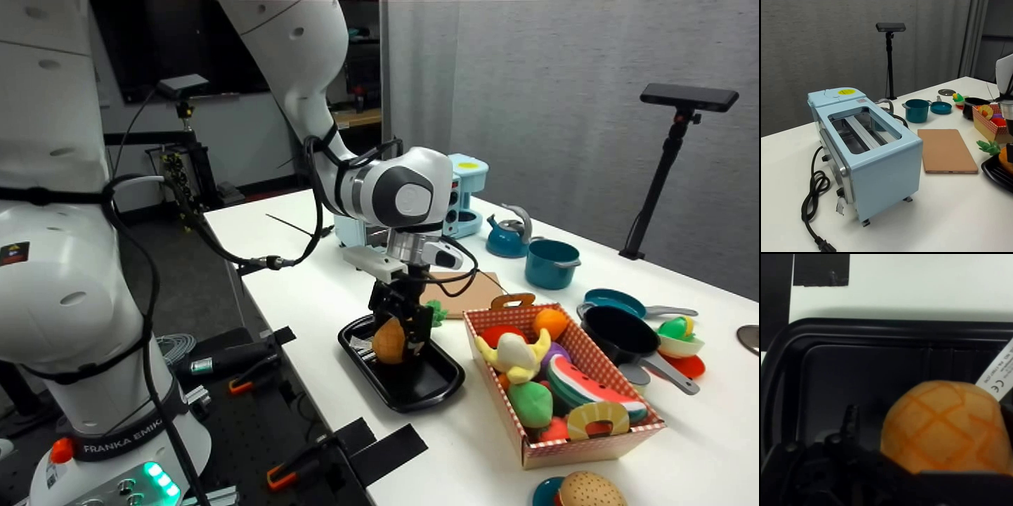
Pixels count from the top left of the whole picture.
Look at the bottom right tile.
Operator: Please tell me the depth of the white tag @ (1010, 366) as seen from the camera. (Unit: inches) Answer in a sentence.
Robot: The white tag @ (1010, 366) sits 7.4 in from the camera.
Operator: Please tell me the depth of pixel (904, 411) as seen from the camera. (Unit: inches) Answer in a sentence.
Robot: Pixel (904, 411) sits 5.8 in from the camera.
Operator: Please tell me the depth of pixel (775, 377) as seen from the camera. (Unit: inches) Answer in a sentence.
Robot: Pixel (775, 377) sits 7.6 in from the camera.
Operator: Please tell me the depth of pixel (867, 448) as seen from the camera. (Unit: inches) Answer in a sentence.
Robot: Pixel (867, 448) sits 8.1 in from the camera.
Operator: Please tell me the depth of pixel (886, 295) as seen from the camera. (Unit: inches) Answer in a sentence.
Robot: Pixel (886, 295) sits 8.5 in from the camera.
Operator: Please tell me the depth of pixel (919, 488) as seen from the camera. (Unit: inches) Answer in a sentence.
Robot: Pixel (919, 488) sits 3.1 in from the camera.
